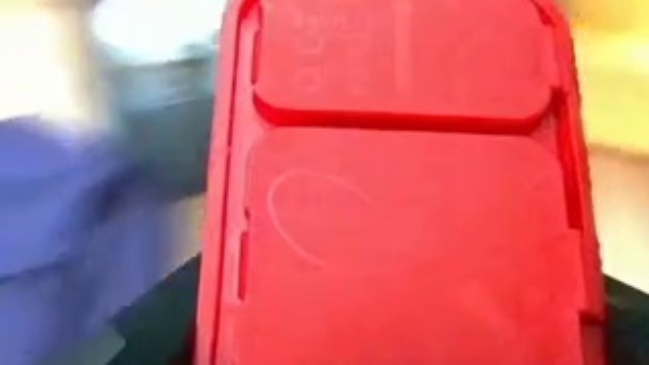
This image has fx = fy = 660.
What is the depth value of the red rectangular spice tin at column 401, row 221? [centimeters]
roughly 7.7 cm
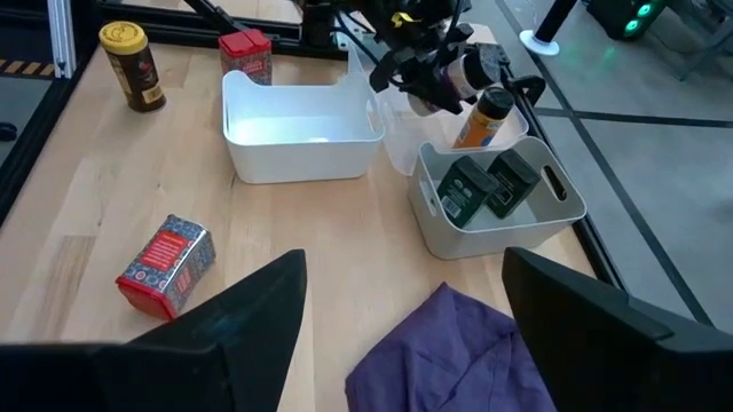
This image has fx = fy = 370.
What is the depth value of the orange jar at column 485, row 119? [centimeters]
roughly 50.1 cm
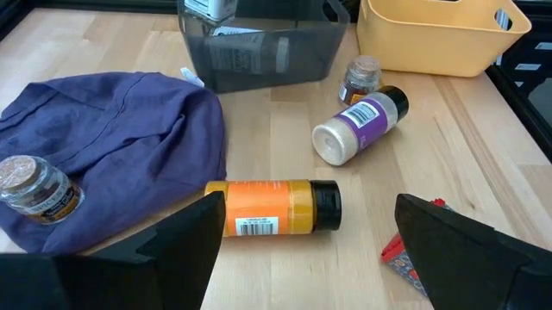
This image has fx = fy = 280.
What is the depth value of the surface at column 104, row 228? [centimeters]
roughly 22.4 cm
